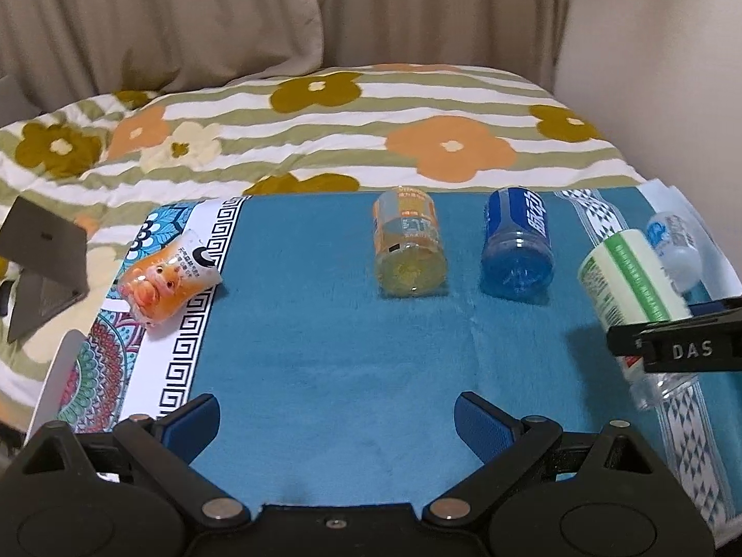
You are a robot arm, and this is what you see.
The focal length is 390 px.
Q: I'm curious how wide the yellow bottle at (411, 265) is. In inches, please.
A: It's about 2.1 inches across.
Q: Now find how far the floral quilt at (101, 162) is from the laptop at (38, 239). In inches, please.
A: approx 20.5 inches
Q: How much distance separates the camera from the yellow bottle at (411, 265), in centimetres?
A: Roughly 29.8 centimetres from the viewpoint.
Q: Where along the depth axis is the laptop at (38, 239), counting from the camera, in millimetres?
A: Depth: 593 millimetres.
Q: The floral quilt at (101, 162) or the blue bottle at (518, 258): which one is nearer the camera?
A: It looks like the blue bottle is nearer.
